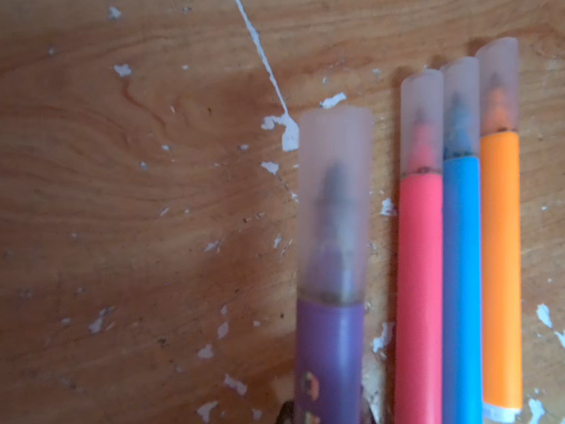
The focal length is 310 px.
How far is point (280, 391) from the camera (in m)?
0.104
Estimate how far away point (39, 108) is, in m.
0.095
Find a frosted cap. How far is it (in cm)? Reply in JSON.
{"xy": [498, 55], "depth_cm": 11.9}
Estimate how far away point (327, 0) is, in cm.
11.8
